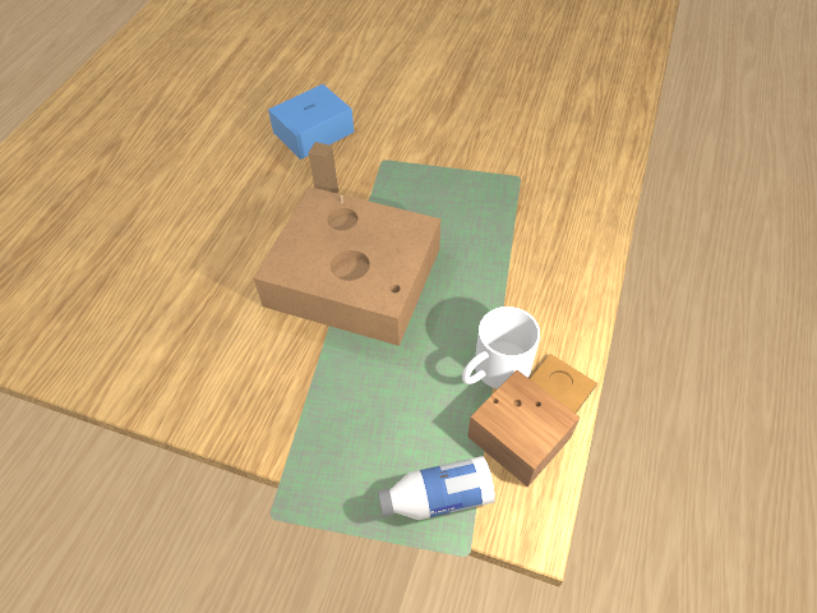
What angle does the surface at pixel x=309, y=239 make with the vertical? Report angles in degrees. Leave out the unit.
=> 90
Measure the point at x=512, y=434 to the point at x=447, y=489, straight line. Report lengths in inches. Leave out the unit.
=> 4
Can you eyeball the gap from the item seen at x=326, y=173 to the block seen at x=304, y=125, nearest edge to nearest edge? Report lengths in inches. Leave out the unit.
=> 3
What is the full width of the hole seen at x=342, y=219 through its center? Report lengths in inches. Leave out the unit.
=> 2
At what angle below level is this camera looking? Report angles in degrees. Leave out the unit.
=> 54
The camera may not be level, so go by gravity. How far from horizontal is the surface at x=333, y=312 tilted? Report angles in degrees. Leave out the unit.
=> 90
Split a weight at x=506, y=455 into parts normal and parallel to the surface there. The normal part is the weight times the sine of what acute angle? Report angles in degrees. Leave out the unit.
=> 1
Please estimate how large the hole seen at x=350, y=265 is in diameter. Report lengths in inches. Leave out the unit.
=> 2
